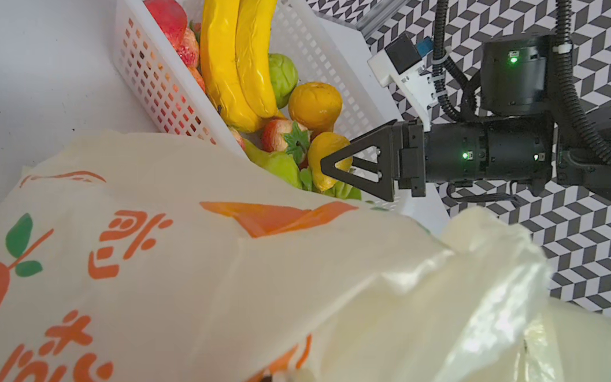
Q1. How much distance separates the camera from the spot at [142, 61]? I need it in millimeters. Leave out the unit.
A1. 332

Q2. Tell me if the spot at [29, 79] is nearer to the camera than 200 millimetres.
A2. No

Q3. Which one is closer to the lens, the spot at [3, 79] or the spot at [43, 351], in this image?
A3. spot at [43, 351]

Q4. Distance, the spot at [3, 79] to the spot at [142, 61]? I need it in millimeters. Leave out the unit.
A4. 113

